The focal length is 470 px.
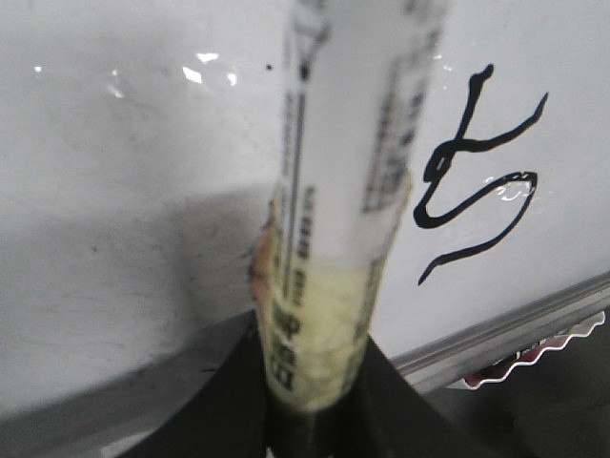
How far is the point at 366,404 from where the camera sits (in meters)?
0.074

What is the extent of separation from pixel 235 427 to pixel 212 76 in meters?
0.066

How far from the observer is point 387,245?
0.456 feet

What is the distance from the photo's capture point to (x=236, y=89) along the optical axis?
3.97 inches

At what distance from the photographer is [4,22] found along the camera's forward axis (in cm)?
7.7

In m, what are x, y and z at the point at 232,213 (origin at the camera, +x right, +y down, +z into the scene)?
(-0.018, 0.001, 0.112)

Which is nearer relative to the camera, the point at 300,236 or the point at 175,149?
the point at 300,236

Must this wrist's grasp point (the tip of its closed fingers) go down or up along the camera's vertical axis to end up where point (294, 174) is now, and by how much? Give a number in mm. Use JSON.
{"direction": "up", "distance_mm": 40}

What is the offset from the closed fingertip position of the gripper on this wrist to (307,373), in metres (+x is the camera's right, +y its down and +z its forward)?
(0.001, -0.007, -0.042)

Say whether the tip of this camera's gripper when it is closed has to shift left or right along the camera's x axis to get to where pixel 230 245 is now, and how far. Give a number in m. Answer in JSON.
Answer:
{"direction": "left", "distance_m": 0.018}

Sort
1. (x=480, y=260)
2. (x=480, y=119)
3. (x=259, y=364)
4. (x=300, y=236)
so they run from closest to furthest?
(x=300, y=236)
(x=259, y=364)
(x=480, y=119)
(x=480, y=260)

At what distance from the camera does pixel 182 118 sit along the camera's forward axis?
0.320ft

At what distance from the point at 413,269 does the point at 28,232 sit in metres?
0.110

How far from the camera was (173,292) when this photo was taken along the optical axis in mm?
113

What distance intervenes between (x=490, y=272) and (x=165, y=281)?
0.124 metres

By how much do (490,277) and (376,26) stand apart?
11.7 cm

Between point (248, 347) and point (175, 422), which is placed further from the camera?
point (248, 347)

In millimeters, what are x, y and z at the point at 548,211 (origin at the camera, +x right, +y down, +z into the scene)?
(94, 1, 184)

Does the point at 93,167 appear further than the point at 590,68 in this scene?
No

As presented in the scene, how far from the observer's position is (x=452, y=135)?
13.9cm

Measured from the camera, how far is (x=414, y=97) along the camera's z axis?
12.2 centimetres

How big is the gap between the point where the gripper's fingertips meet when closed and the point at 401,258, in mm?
48

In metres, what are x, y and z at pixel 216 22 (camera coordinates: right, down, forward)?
(-0.018, -0.037, 0.093)

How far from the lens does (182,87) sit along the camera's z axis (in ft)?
0.312

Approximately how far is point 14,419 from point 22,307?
0.094 feet

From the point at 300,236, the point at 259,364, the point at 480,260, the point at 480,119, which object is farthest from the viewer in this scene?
the point at 480,260

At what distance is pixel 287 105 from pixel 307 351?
55 millimetres
